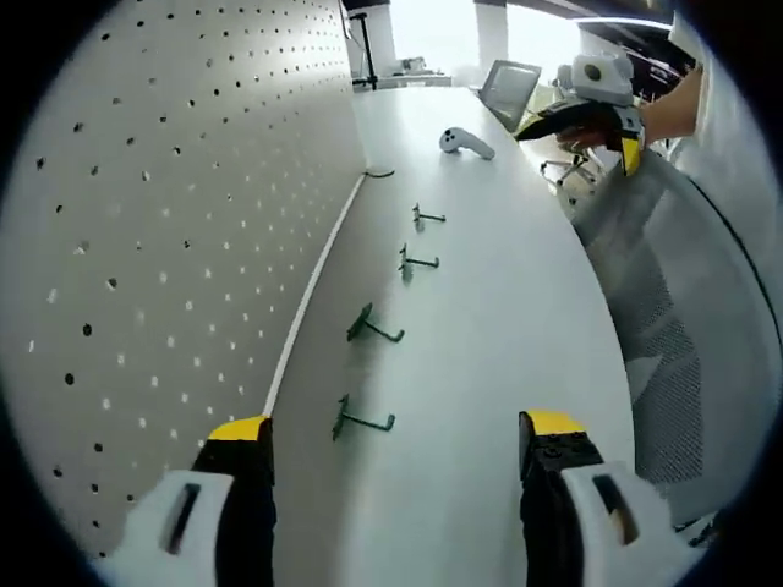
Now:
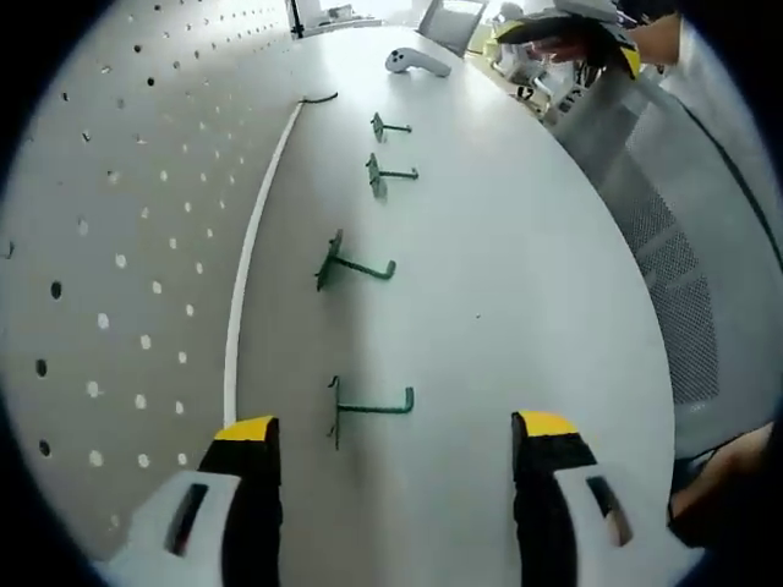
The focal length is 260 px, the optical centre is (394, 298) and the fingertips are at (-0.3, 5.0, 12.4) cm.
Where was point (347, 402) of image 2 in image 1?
[349, 414]
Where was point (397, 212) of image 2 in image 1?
[416, 294]
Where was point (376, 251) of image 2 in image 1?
[394, 321]
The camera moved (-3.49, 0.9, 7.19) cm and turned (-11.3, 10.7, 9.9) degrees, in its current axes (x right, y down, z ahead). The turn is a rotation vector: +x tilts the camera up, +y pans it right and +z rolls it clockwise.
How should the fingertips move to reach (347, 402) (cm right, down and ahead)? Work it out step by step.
In image 1: (349, 414)
Lens distortion: too large to triangulate
Depth by eye ≈ 13.5 cm
Right of the camera ≈ -2.7 cm
Down from the camera ≈ 5.8 cm
From the fingertips = (right, down, depth) − fingertips = (-2.7, 5.8, 13.5) − (-0.3, 5.0, 12.4) = (-2.4, 0.8, 1.1) cm
Between the fingers? maybe
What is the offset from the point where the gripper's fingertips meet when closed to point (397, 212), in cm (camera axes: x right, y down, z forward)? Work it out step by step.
In image 1: (416, 294)
Lens distortion: small
Corrected for the turn = (416, 294) rotated by (11.3, -10.7, -9.9) degrees = (362, 242)
Disparity in x = 362 − 397 = -35 px
Pixels from centre = 362 − 394 = -32 px
Depth = (focal length × move right − pixels from centre × move ahead) / disparity = (260 × (-3.49) − (-32) × 7.19) / (-35) = (-907.4 − (-230.08)) / (-35) = -677.32 / (-35) = 19.4 cm
Right of the camera ≈ 0.2 cm
Down from the camera ≈ -6.7 cm
From the fingertips = (right, down, depth) − fingertips = (0.2, -6.7, 19.4) − (-0.3, 5.0, 12.4) = (0.5, -11.7, 7.0) cm
Between the fingers? no
